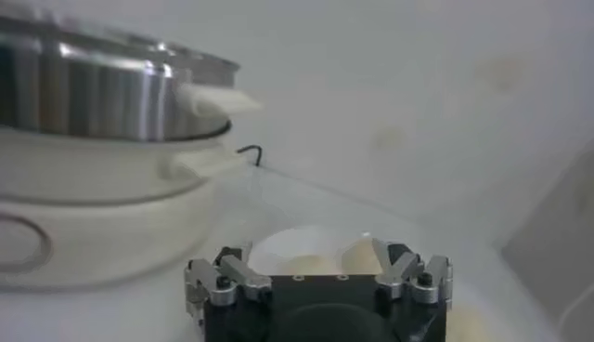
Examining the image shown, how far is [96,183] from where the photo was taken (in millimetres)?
236

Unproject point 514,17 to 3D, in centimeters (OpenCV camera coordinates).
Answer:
(35.2, -25.8, 50.2)

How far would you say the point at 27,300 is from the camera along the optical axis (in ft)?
0.767

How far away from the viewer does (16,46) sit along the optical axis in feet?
0.641

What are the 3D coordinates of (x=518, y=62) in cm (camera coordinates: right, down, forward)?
(36.7, -18.8, 51.3)

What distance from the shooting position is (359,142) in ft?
2.028

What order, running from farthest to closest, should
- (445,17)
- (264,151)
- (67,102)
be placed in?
(264,151) → (445,17) → (67,102)

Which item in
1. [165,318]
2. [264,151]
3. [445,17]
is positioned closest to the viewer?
[165,318]

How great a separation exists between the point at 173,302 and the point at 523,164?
0.591 m

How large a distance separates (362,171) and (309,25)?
30.4cm

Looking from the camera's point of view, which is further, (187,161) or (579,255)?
(579,255)

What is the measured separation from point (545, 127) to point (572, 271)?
10.62 inches

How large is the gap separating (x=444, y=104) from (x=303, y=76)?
0.892 feet

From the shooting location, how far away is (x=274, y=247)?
0.399 meters

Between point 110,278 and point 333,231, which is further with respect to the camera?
point 333,231

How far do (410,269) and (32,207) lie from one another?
272mm

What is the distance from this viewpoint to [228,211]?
17.78 inches

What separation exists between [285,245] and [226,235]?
0.078 meters

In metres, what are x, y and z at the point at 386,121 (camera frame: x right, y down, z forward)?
(0.166, -0.103, 0.594)

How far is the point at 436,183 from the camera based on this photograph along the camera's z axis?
23.27 inches

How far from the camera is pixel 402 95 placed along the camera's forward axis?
1.890ft

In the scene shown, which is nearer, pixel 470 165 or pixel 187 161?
pixel 187 161

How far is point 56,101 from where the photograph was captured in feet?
0.773
